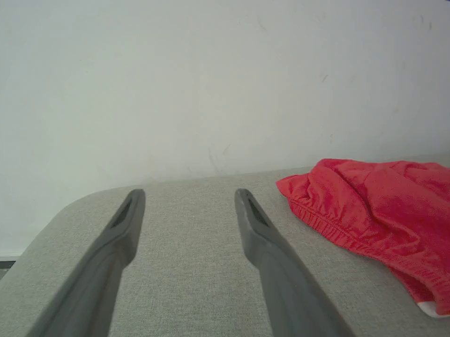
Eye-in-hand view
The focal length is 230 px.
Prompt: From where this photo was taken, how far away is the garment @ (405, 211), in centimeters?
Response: 21.8 centimeters.

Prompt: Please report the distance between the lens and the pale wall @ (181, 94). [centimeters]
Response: 46.1 centimeters.

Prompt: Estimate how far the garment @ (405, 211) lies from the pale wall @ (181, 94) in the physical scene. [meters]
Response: 0.395 meters.

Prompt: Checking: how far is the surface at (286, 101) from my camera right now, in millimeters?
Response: 482 millimeters.

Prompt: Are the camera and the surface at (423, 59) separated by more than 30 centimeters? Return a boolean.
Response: True

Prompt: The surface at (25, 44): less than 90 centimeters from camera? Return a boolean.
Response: True

